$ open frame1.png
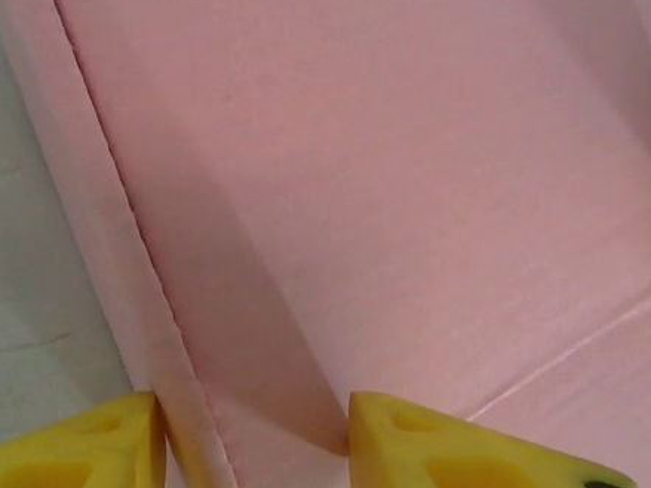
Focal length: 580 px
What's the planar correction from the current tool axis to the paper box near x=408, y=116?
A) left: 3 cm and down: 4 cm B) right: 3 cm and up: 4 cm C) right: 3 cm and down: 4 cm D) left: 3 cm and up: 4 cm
B
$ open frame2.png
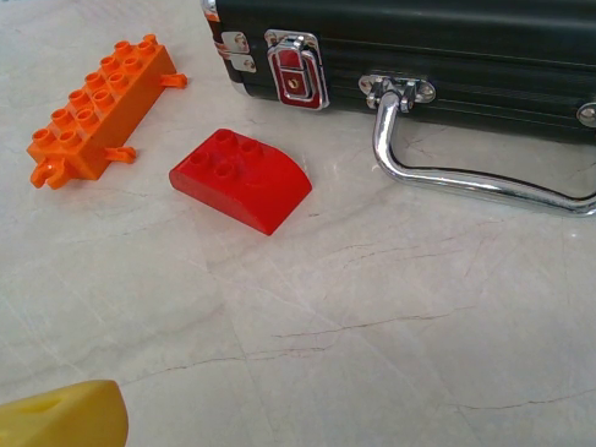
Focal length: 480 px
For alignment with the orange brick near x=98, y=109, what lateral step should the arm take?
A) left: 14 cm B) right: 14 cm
A
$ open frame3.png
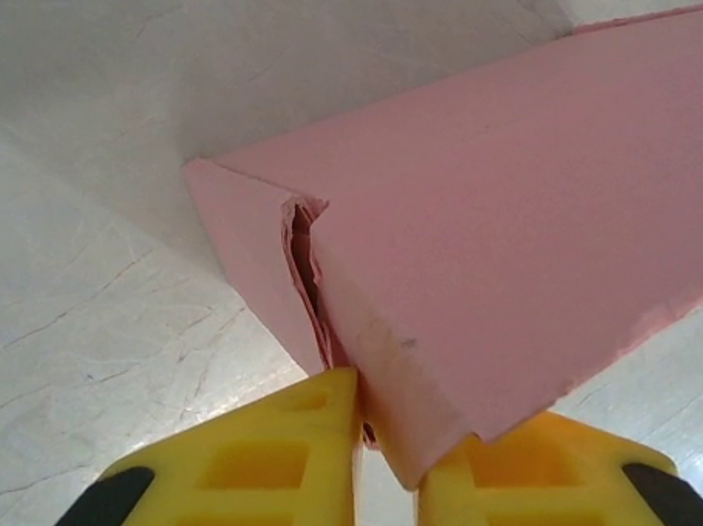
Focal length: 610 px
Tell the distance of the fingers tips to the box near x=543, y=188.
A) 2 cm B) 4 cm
B
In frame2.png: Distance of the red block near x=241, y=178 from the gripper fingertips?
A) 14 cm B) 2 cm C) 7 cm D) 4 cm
A
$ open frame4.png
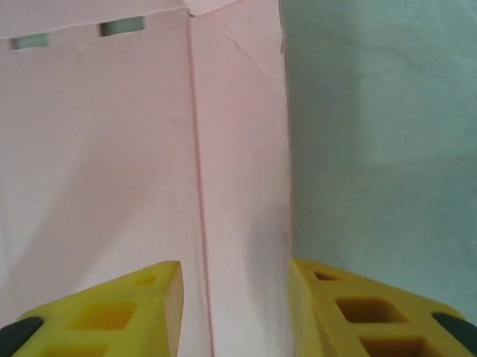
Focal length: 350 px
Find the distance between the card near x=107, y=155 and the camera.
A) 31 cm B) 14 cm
B
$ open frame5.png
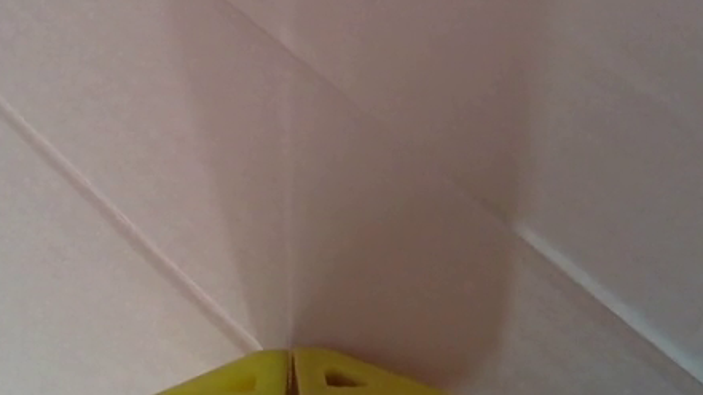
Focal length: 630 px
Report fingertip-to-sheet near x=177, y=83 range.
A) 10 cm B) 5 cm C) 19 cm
B
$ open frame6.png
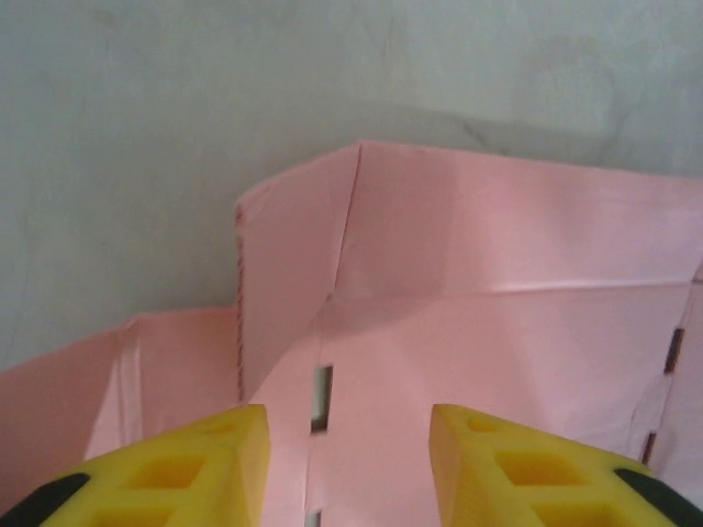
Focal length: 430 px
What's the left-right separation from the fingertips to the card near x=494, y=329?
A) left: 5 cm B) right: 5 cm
B
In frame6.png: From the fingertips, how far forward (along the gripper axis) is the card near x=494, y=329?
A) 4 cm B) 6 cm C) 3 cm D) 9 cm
A
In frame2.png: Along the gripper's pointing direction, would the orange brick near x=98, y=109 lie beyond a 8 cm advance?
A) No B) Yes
B
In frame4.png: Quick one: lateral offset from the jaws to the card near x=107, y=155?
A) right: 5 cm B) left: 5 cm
B
